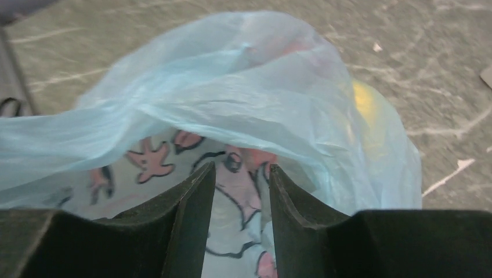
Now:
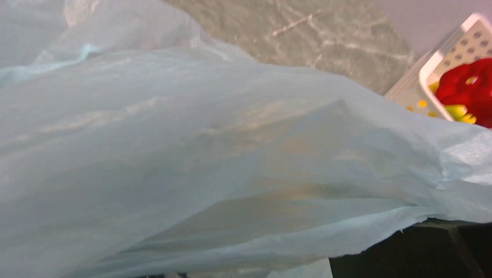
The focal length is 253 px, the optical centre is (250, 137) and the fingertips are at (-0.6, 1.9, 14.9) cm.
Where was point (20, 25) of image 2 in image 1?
[222, 28]
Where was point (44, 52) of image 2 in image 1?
[229, 45]
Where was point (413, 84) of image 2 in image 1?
out of view
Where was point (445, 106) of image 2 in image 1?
out of view
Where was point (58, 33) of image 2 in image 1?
[237, 35]
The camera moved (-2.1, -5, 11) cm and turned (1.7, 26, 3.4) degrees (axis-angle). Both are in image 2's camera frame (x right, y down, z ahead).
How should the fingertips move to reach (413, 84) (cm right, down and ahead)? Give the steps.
Same point in image 1: out of view, so can't triangulate
Depth ≈ 24.8 cm
Right of the camera ≈ 16.2 cm
Down from the camera ≈ -5.3 cm
Offset = (right, down, depth) − fingertips = (16.2, -5.3, 24.8) − (-0.6, 1.9, 14.9) = (16.8, -7.2, 9.9) cm
Between the fingers? no
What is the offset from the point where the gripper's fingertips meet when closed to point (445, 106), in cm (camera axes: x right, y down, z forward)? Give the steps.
Same point in image 1: out of view, so can't triangulate
Depth ≈ 28.2 cm
Right of the camera ≈ 22.1 cm
Down from the camera ≈ -3.6 cm
Offset = (right, down, depth) − fingertips = (22.1, -3.6, 28.2) − (-0.6, 1.9, 14.9) = (22.7, -5.5, 13.3) cm
Between the fingers? no
